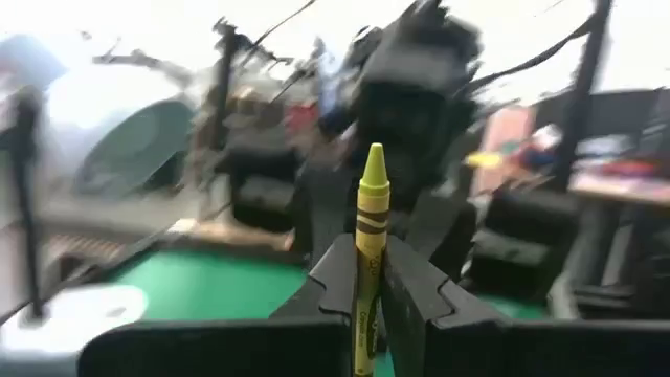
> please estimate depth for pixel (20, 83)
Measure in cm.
28.3 cm
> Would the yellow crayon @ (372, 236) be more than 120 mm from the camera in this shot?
no
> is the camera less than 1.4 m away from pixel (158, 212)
no
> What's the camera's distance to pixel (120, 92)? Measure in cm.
26.9 cm
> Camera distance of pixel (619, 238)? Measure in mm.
2179 mm
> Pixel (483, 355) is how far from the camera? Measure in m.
0.040 m
